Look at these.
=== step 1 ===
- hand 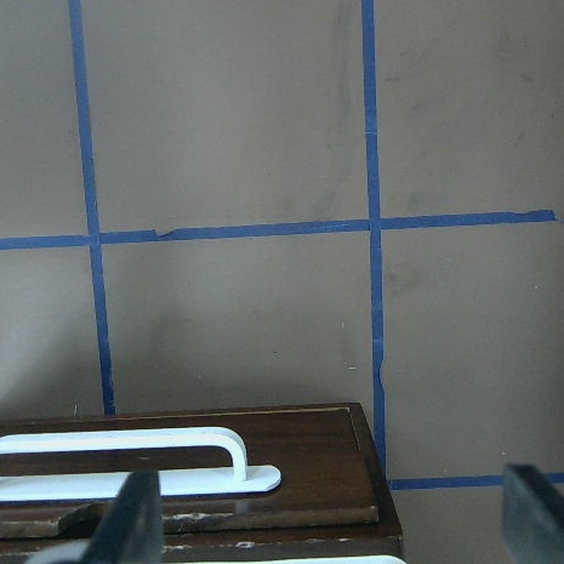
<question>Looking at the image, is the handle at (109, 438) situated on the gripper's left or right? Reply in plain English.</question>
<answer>Left.</answer>
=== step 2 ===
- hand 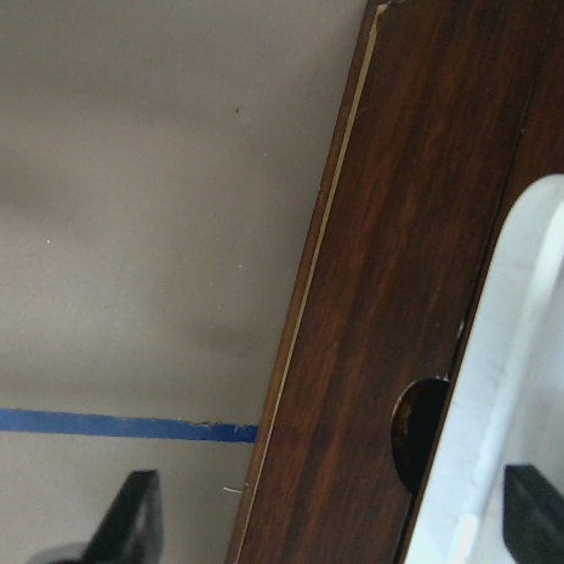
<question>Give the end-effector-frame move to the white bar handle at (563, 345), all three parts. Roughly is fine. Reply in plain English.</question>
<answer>5 cm to the right, 5 cm up and 3 cm back, gripper frame.</answer>
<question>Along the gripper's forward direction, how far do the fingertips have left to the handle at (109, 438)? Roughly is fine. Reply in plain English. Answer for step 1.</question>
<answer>17 cm ahead.</answer>
